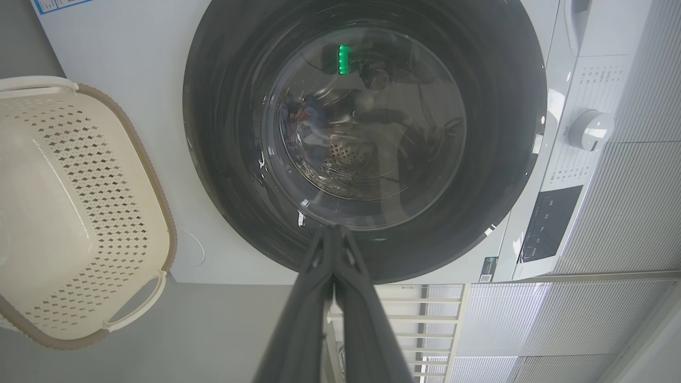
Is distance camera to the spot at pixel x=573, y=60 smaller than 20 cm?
No.
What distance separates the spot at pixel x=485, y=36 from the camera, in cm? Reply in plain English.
28.2 cm or so.
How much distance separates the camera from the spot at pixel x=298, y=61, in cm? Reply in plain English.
Depth: 34.5 cm.
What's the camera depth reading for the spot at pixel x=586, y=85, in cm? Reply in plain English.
It's roughly 31.2 cm from the lens.
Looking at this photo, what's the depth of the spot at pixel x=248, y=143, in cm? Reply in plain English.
Maybe 37.1 cm.
